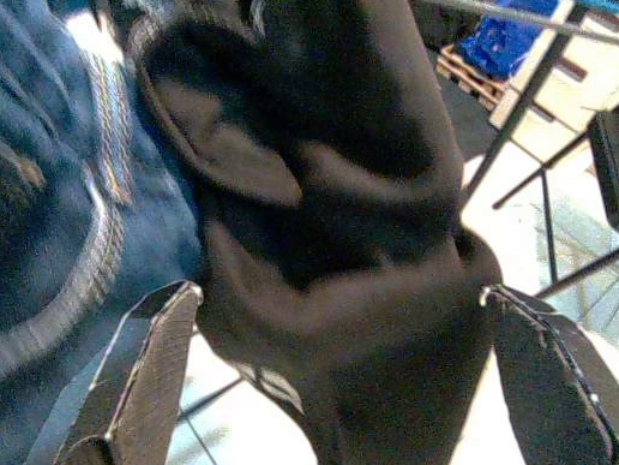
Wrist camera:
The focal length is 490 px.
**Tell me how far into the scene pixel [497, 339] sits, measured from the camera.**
~10.8 cm.

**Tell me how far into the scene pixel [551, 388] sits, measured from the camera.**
~8.4 cm.

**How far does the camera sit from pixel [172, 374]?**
~9.2 cm.

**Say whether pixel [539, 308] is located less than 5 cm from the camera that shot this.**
No.

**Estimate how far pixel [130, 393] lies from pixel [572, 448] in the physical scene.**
~6.9 cm.

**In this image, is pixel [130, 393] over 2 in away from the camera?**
Yes.

